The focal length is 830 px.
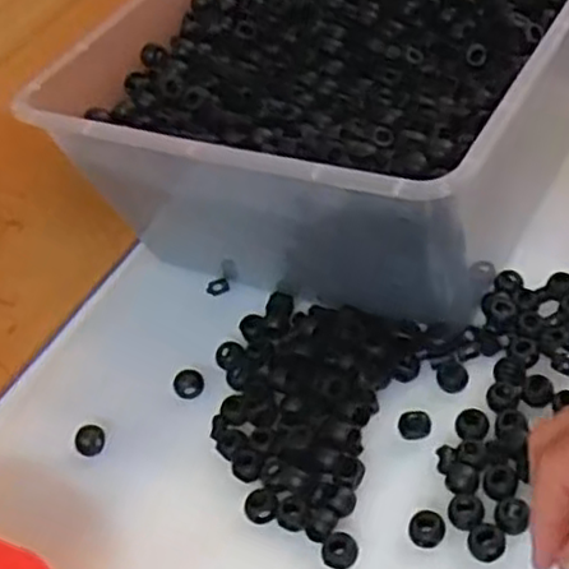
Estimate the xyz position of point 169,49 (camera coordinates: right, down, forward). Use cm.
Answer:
(-8.0, -16.6, 59.9)

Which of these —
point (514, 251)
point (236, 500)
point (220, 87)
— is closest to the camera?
point (236, 500)

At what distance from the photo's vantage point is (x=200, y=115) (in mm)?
557

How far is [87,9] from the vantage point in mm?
592

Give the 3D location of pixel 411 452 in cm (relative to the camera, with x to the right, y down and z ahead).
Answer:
(6.7, 8.9, 43.4)

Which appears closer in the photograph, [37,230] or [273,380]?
[273,380]

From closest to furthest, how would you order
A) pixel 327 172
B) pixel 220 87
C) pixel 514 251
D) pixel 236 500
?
pixel 327 172 < pixel 236 500 < pixel 514 251 < pixel 220 87

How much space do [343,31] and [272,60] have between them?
0.058m

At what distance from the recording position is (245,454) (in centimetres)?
45.9

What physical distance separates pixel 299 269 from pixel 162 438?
0.126 metres

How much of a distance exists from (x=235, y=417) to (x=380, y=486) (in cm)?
9.9

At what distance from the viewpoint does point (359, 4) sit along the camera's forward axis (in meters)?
0.620

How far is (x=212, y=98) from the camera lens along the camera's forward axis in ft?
1.854

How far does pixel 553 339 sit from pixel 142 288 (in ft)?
0.931

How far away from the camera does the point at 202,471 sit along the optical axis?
1.534 feet

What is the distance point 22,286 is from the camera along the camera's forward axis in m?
0.571

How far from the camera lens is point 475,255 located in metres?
0.509

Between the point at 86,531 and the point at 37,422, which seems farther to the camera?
the point at 37,422

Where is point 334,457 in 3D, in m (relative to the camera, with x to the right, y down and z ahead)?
(0.027, 0.091, 0.435)

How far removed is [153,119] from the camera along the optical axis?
55.6cm

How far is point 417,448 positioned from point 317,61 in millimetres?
297

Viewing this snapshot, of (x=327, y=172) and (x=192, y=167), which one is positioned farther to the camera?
(x=192, y=167)

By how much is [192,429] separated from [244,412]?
35mm
